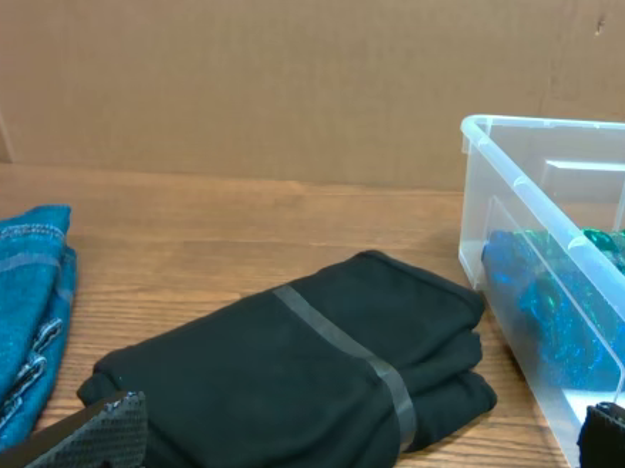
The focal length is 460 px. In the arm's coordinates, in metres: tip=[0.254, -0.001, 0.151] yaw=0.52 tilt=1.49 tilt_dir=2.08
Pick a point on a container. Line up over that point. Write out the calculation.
Container: at (563, 175)
Where the gripper would land: below the picture
Error right in the picture: about 0.198 m
Error up in the picture: about 0.365 m
Picture right, in the arm's axes = (cos(yaw), sin(yaw)) = (cos(0.52), sin(0.52)) = (0.868, 0.497)
Picture up, in the arm's axes = (-sin(yaw), cos(yaw)) = (-0.497, 0.868)
Move = error right * picture right + error up * picture up = 0.198 * (0.868, 0.497) + 0.365 * (-0.497, 0.868) = (-0.010, 0.415) m
Target = tip + move = (0.254, -0.001) + (-0.010, 0.415) = (0.244, 0.414) m
Distance to move = sqrt((-0.010)^2 + 0.415^2) = 0.415 m
Lined up before moving (within 0.02 m)? 0.415 >= 0.02, so no
